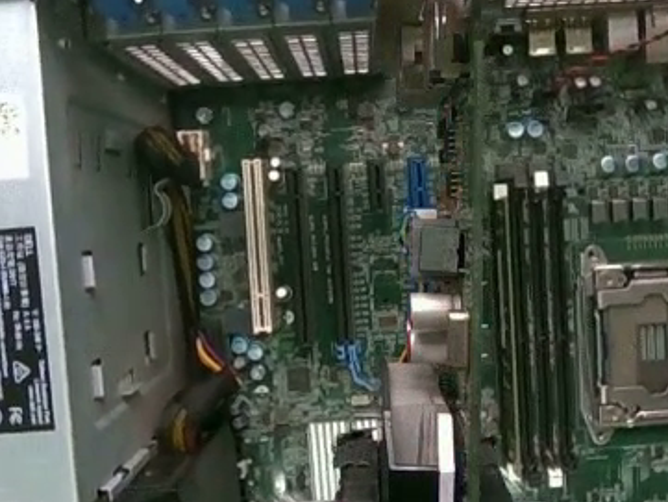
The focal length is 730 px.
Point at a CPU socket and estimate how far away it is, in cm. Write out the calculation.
Location: (655, 332)
Edge pixels: (647, 263), (658, 424)
Apparent span = √((658 - 647)² + (424 - 263)²) = 161 px
True span ≈ 8.3 cm
Depth = focal length × true span / apparent span = 730 × 8.3 / 161 = 37.6 cm
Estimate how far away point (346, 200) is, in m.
0.37
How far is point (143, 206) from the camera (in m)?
0.32
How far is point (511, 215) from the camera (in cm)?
36.5
